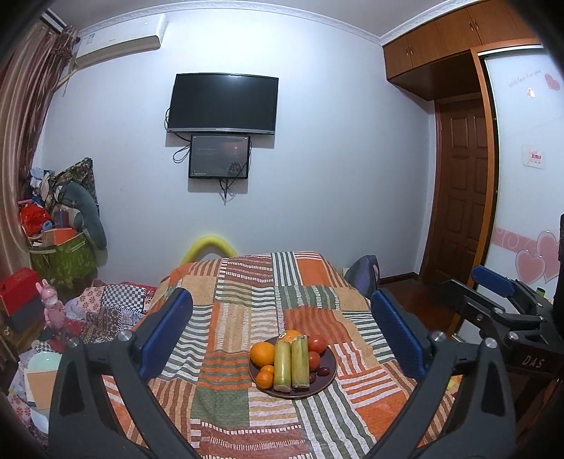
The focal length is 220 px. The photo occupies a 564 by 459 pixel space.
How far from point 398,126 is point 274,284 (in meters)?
1.85

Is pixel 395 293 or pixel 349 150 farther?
pixel 395 293

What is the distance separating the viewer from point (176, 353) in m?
0.40

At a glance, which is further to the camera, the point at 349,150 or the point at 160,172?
the point at 349,150

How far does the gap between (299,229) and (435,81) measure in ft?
6.00

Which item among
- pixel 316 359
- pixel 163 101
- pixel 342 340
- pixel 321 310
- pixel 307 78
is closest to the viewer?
pixel 316 359

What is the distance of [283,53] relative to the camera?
127.8 centimetres

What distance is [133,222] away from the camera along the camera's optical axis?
50.78 inches

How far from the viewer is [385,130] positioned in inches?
64.65

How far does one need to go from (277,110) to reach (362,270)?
136.3cm

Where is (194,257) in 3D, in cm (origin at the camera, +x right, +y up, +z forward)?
(-63.1, -20.9, 144.4)

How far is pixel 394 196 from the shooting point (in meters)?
1.82

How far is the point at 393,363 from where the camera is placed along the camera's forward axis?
0.39m

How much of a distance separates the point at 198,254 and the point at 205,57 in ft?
4.80

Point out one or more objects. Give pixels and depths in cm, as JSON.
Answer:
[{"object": "dark plate", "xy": [317, 385], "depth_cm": 34.9}, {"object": "striped blanket", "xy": [246, 307], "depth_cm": 62.8}, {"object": "big orange", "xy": [262, 354], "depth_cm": 40.0}]

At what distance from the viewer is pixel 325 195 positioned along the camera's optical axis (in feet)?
5.34

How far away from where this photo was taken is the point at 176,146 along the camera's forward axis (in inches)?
49.86

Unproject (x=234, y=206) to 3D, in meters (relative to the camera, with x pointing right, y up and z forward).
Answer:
(-0.333, 0.150, 1.470)
